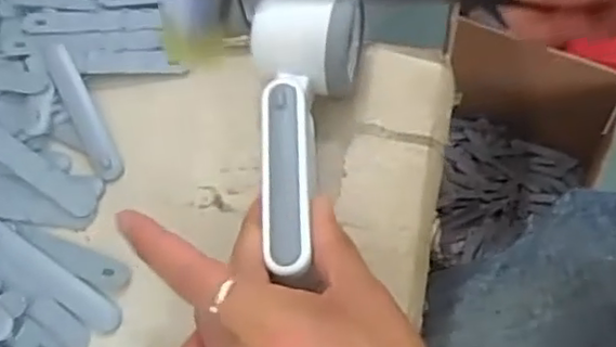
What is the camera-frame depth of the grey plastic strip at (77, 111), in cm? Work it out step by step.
Opposite edges: (49, 41), (113, 181)
Real size parallel to the image plane ≈ 9.1 cm
Apparent size = √((113 - 49)² + (181 - 41)²) = 154 px
Focal length ≈ 700 px
Distance from the camera = focal length · real size / apparent size = 700 · 9.1 / 154 = 41.4 cm
